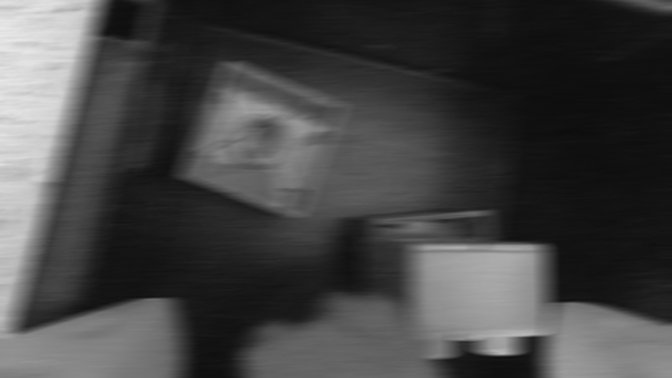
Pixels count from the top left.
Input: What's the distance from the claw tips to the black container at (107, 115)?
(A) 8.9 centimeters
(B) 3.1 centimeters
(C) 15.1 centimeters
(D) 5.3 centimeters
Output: D
